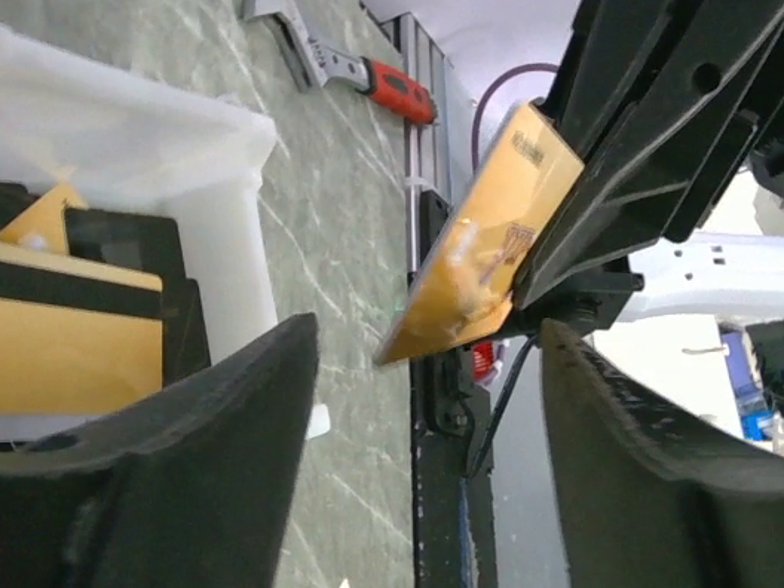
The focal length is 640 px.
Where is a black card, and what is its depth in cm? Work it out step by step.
Position in the image: (129, 241)
Opposite edges: (68, 241), (182, 253)
Size in pixels = √((182 − 68)² + (253 − 241)²) = 115 px
Real size ≈ 4.7 cm
Distance from the camera = focal length × real size / size in pixels = 640 × 4.7 / 115 = 26.2 cm
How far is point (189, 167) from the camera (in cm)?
25.4
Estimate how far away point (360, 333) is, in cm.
41.1
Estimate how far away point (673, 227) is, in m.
0.227
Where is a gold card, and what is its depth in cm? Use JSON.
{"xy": [458, 308], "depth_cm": 12.8}
